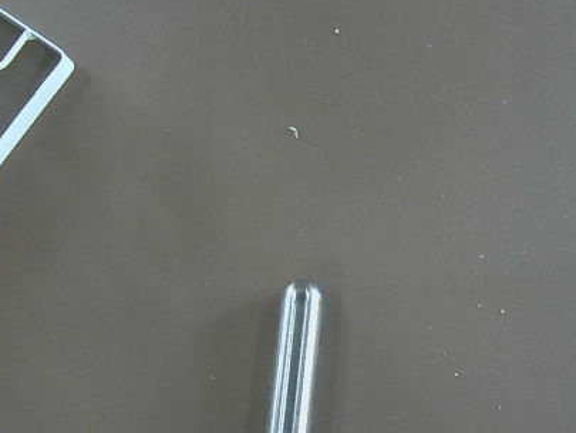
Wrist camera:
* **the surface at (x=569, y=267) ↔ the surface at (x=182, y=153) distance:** 21.9 centimetres
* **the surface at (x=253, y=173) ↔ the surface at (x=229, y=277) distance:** 5.8 centimetres
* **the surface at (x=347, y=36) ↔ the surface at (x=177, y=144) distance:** 11.4 centimetres
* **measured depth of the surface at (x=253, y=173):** 36.5 centimetres
